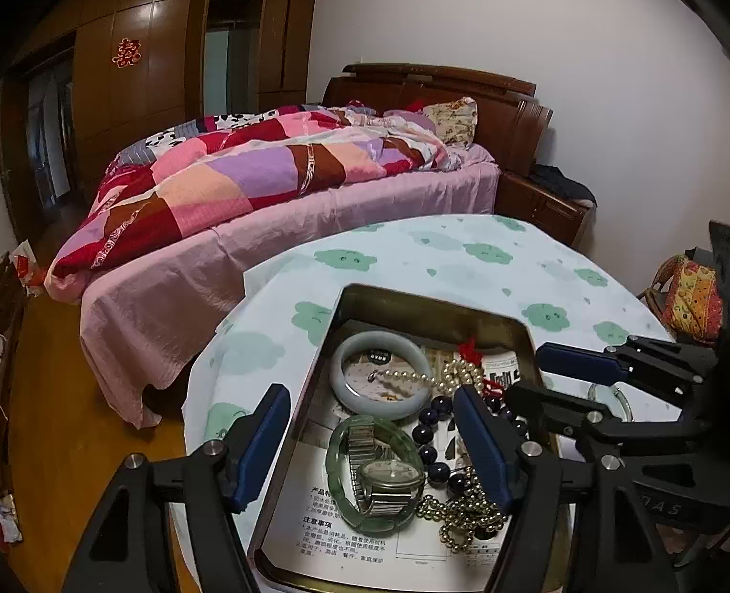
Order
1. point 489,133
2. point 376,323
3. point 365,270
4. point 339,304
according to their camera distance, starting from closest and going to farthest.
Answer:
point 339,304 < point 376,323 < point 365,270 < point 489,133

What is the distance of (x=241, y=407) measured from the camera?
17.5cm

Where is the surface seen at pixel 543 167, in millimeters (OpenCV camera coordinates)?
(1089, -813, 1450)

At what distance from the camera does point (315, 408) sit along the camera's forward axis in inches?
7.08

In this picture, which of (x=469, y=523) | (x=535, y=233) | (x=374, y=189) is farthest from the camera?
(x=374, y=189)

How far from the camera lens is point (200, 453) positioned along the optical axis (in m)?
0.066

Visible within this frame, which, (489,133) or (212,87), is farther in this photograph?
(212,87)

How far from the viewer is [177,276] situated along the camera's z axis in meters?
0.596

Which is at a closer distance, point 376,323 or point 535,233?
point 376,323

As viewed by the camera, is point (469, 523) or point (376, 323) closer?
point (469, 523)

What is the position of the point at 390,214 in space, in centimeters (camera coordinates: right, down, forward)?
(9.0, -29.3, 101.7)

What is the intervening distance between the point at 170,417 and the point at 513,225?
1027mm

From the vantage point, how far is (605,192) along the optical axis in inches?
49.87

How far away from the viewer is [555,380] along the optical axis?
0.218 meters

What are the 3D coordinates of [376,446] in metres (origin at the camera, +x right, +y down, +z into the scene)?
(0.007, 0.090, 0.161)

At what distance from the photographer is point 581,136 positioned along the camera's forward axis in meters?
1.232

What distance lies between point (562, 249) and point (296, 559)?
0.531 metres

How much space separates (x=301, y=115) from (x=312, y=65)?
245.0cm

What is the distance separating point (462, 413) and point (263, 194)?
0.790 metres

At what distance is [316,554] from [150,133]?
3.281 meters

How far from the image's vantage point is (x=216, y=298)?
2.266 ft

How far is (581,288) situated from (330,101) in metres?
2.796

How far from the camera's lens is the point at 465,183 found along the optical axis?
4.161 ft
